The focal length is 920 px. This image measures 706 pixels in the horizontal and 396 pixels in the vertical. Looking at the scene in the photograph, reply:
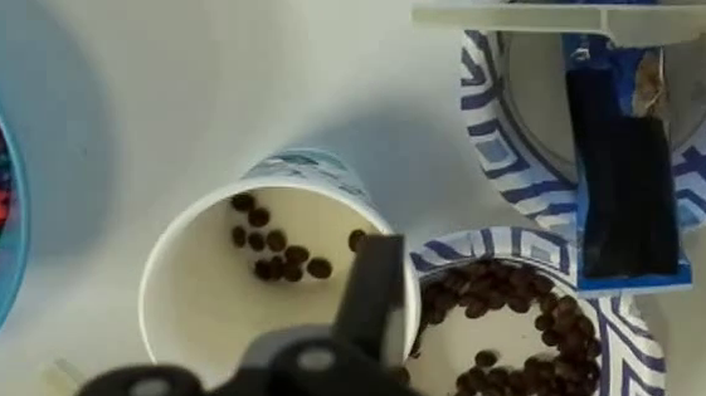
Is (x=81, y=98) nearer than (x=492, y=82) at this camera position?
No

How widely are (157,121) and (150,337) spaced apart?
12.8cm

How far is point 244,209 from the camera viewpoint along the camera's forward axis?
39.7 centimetres

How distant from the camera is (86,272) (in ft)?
1.393

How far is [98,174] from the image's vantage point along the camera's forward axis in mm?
413

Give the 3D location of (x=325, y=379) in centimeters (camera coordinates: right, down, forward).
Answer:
(-0.3, 2.2, 11.3)

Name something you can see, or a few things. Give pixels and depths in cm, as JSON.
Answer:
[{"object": "paper cup", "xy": [199, 309], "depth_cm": 33.0}, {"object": "pale utensil", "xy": [589, 20], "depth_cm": 35.9}, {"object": "blue packet", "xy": [627, 185], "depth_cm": 36.6}, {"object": "patterned bowl", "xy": [632, 386], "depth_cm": 40.4}]

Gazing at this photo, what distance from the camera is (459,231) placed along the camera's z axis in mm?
417

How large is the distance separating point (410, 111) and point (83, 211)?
14.7cm

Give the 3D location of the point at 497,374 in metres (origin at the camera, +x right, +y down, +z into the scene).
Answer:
(0.068, 0.083, 0.432)

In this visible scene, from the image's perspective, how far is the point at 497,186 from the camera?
0.378 meters

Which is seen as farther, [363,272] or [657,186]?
[657,186]

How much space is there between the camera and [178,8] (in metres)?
0.394

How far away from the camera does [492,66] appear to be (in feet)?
1.217

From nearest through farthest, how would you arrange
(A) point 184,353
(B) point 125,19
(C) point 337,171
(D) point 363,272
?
(D) point 363,272, (A) point 184,353, (C) point 337,171, (B) point 125,19

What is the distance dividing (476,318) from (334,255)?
74 mm

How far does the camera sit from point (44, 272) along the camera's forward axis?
425 millimetres

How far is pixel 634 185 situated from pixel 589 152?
23 mm
